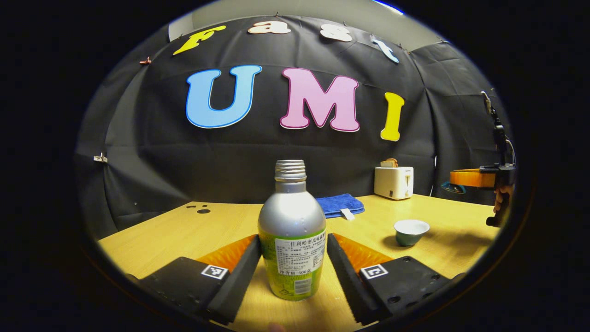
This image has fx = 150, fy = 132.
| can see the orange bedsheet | no |
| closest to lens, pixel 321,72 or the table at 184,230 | the table at 184,230 |
